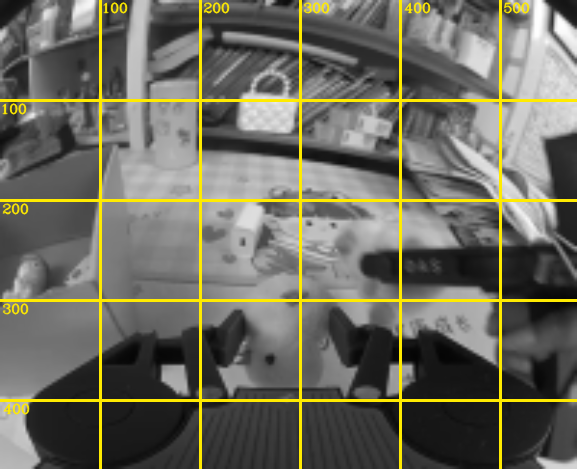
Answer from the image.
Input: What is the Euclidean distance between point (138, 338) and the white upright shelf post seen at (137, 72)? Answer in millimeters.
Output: approx 571 mm
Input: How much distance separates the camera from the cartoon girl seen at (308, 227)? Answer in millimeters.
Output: About 378 mm.
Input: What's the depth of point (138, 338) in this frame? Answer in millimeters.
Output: Its depth is about 84 mm.
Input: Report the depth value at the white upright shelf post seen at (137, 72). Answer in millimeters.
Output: Roughly 402 mm.
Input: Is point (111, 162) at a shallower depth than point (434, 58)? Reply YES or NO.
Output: YES
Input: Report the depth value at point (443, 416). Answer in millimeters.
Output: Estimated at 46 mm.
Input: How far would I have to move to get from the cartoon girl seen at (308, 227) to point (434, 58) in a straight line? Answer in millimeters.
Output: Just about 505 mm.
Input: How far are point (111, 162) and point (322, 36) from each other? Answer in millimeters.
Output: 559 mm
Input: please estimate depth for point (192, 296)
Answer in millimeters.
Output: Approximately 256 mm.
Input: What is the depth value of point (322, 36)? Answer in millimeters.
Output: Its depth is about 488 mm.
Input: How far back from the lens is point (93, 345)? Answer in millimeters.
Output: 134 mm.
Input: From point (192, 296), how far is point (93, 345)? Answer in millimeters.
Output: Around 126 mm.
